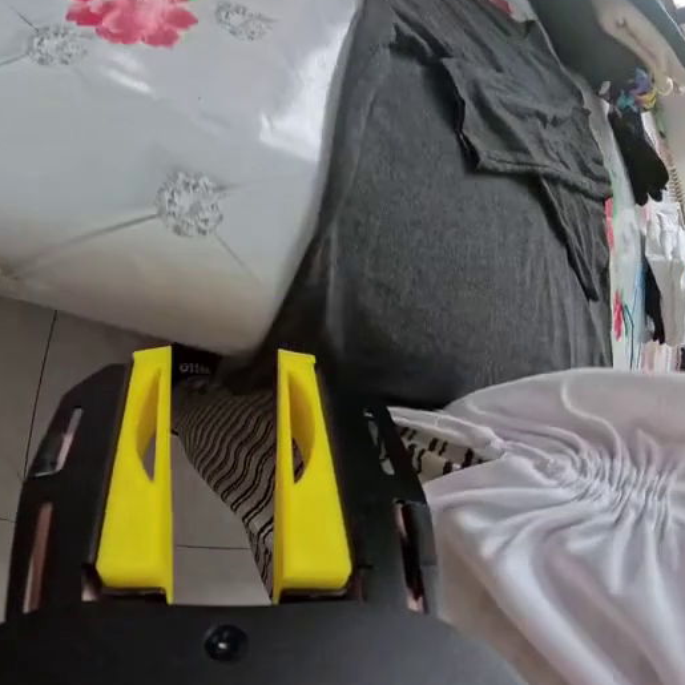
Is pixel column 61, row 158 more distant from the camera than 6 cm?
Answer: Yes.
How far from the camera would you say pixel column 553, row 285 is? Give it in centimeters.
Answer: About 38.8 cm.
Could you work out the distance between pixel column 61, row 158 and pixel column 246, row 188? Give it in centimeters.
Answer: About 9.5 cm.
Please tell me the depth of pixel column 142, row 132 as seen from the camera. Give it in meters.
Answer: About 0.149 m.
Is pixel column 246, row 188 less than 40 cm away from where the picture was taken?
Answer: Yes.
